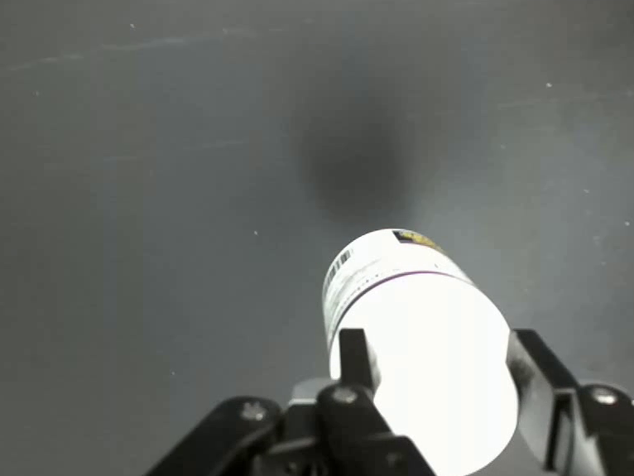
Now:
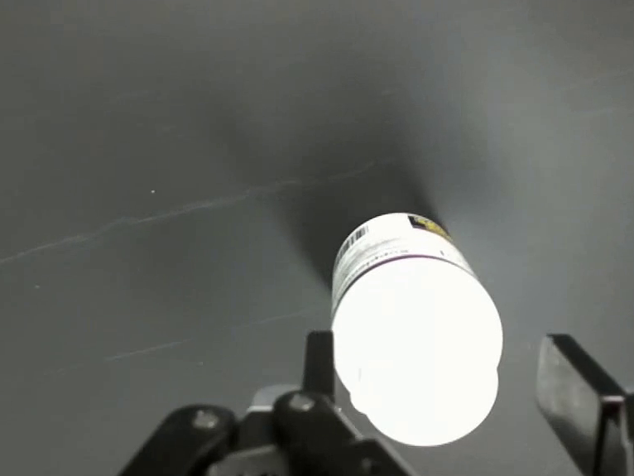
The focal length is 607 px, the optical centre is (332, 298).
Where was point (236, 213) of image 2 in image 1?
[189, 52]
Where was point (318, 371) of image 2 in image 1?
on the gripper
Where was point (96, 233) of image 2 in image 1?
[82, 55]
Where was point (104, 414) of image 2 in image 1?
[68, 212]
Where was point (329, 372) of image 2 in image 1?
on the gripper
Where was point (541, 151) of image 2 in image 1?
[424, 30]
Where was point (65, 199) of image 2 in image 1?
[63, 24]
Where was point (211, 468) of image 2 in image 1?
on the gripper
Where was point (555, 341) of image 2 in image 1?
on the gripper
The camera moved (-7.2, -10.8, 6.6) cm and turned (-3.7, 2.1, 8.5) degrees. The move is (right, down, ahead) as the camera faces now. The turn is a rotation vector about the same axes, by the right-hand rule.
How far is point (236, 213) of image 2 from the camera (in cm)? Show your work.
Match in image 1: (189, 52)
Lens distortion: small
Corrected for the turn = (189, 52) rotated by (3.7, -2.1, -8.5) degrees = (122, 29)
Shift in y = 29 - 213 = -184 px
Pixels from centre = 29 - 298 = -269 px
Depth = (focal length · move down - pixels from centre · move ahead) / shift = (607 · (-10.8) - (-269) · 6.6) / (-184) = (-6555.6 - (-1775.4)) / (-184) = -4780.2 / (-184) = 26.0 cm
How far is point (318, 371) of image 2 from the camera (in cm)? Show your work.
Match in image 1: it moves with the camera, so can't triangulate
Depth ≈ 13.8 cm
